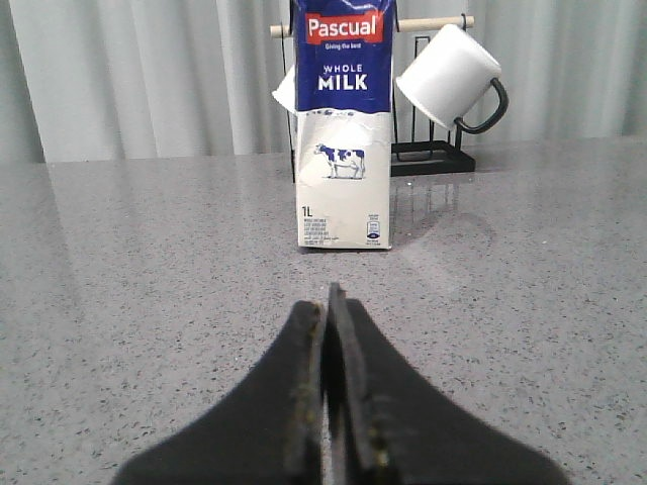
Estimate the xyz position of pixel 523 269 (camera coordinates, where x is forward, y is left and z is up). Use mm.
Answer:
(360, -144, -36)

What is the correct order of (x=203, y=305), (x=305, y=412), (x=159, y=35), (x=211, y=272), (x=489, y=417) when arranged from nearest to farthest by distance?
(x=305, y=412) → (x=489, y=417) → (x=203, y=305) → (x=211, y=272) → (x=159, y=35)

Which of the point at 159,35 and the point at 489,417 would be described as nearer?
the point at 489,417

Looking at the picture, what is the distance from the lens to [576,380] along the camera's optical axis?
0.245 metres

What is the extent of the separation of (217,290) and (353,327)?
26.4 cm

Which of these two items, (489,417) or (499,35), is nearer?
(489,417)

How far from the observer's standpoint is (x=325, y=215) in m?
0.390

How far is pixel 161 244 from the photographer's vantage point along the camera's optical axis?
44.2 centimetres

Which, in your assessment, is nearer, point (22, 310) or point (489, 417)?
point (489, 417)

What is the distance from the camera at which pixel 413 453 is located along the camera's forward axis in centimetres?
6.1

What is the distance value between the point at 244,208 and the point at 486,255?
0.833 feet

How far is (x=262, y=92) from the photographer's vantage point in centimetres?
77.0

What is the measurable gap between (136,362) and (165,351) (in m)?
0.016

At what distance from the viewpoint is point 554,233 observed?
0.419 m

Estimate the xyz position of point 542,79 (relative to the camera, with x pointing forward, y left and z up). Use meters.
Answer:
(0.762, -0.332, 0.215)

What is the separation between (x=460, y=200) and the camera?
1.676ft

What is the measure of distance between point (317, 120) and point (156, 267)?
6.76 inches

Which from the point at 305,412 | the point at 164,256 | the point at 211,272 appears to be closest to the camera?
the point at 305,412

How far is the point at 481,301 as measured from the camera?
32.1 centimetres

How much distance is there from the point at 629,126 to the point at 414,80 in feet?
1.432

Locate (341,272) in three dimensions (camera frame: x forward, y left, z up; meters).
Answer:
(0.370, -0.013, -0.039)

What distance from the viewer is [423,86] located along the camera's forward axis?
1.837 ft

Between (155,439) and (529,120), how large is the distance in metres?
0.736
